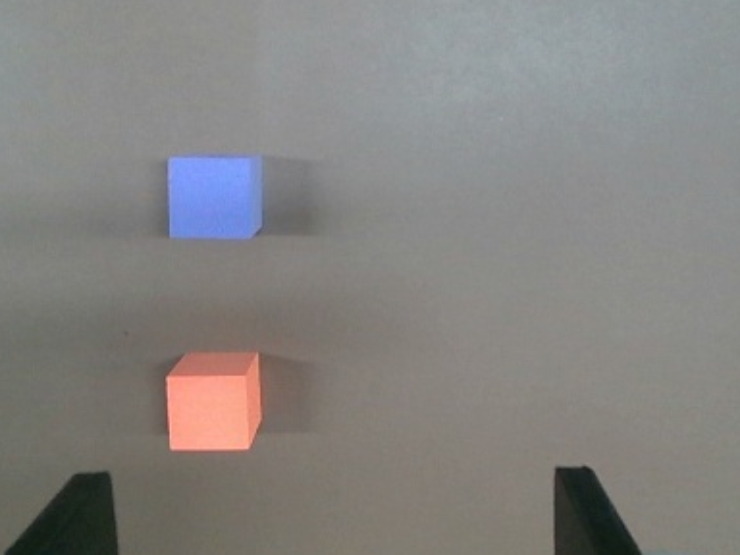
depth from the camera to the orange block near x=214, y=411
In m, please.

About 0.576 m

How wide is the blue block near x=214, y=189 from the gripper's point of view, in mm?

About 66 mm

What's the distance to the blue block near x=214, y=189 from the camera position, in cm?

About 55.1 cm

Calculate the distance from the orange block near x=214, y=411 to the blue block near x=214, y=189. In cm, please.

About 17.3 cm

